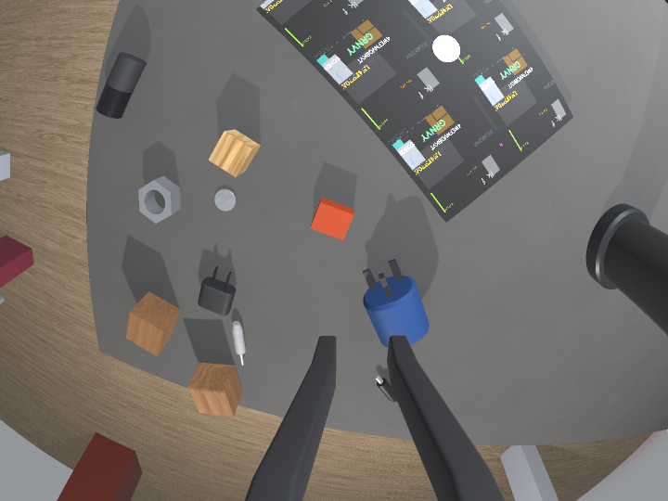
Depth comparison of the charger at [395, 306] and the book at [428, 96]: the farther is the charger.
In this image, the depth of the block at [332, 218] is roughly 23.7 centimeters.
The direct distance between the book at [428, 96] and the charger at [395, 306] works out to 15.4 centimeters.
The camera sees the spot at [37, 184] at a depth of 113.8 centimeters.
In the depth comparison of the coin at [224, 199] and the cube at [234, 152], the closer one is the cube.
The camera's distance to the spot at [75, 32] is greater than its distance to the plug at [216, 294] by 59.8 centimeters.
